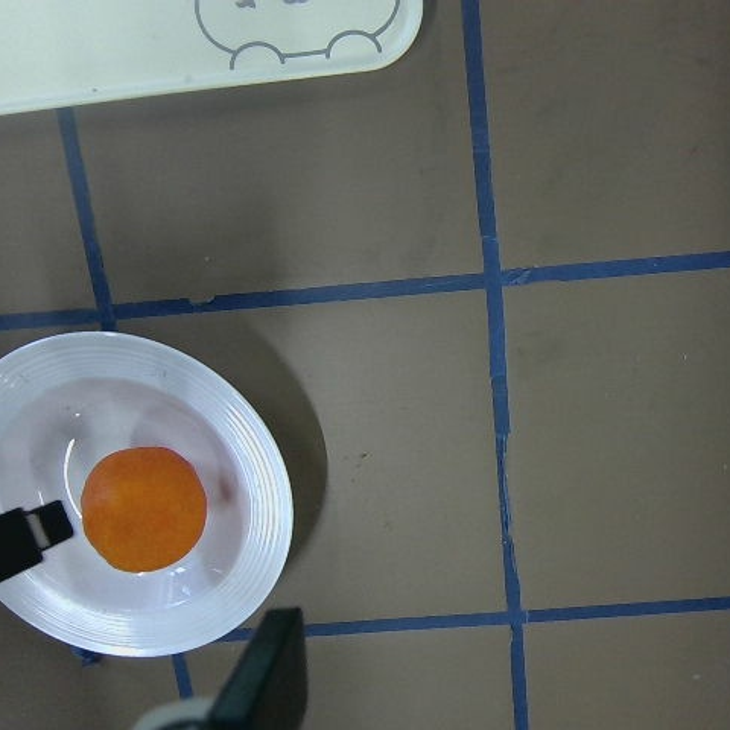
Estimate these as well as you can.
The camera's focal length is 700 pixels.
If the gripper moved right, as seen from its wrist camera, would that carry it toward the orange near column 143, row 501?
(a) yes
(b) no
(b)

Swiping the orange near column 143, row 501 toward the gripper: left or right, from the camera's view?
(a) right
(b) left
(a)

